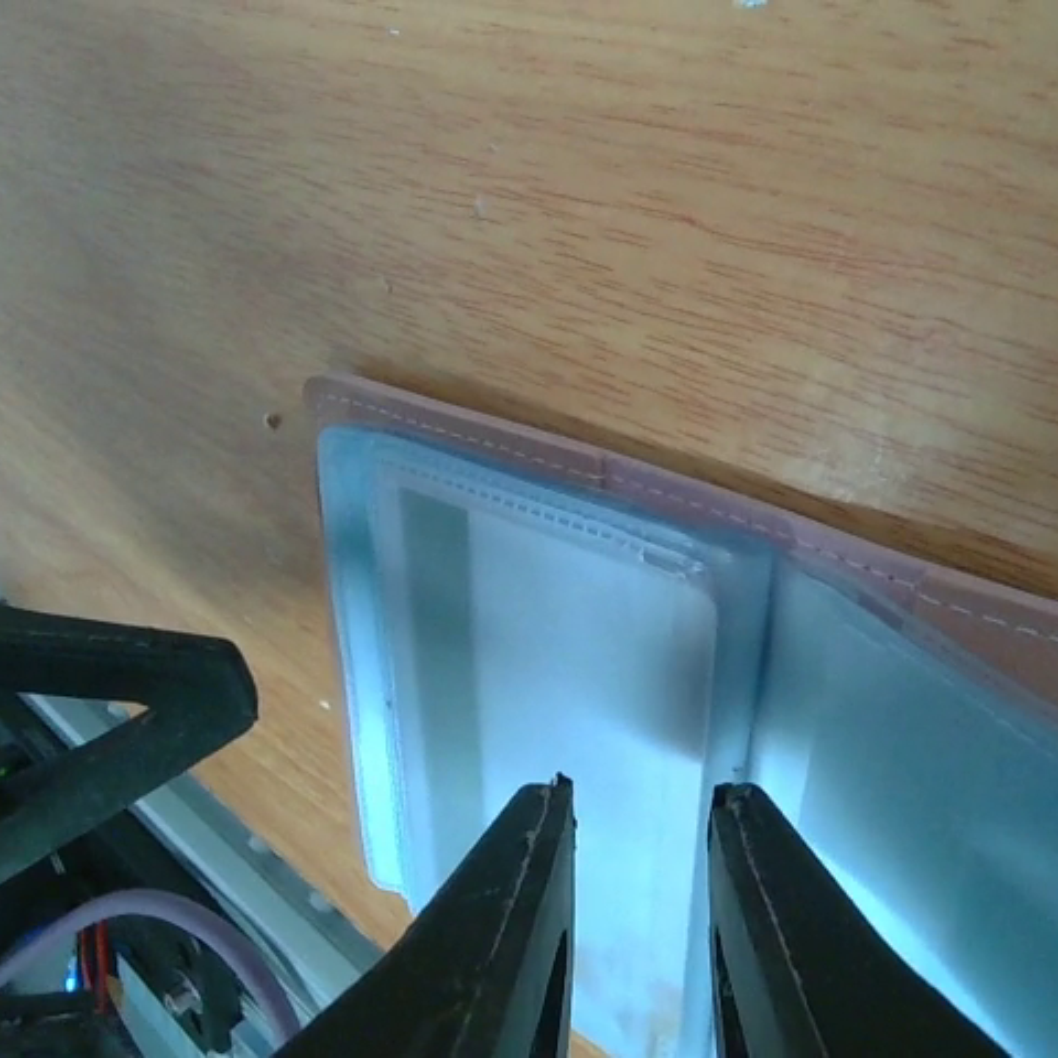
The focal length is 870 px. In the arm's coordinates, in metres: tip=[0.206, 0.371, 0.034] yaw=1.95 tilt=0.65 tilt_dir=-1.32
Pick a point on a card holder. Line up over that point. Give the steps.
Card holder: at (556, 605)
Going straight down, the gripper lands at: (707, 769)
Offset right in the image: about -0.022 m
Offset up in the image: about 0.016 m
Image right, in the arm's axes = (cos(yaw), sin(yaw)) = (cos(1.95), sin(1.95)) = (-0.370, 0.929)
Image up, in the arm's axes = (-sin(yaw), cos(yaw)) = (-0.929, -0.370)
Move = offset right * image right + offset up * image up = -0.022 * (-0.370, 0.929) + 0.016 * (-0.929, -0.370) = (-0.007, -0.026) m
Target = tip + move = (0.206, 0.371) + (-0.007, -0.026) = (0.199, 0.345) m
Length of the move = sqrt((-0.007)^2 + (-0.026)^2) = 0.027 m
Lined up already (within 0.02 m)? 0.027 >= 0.02, so no
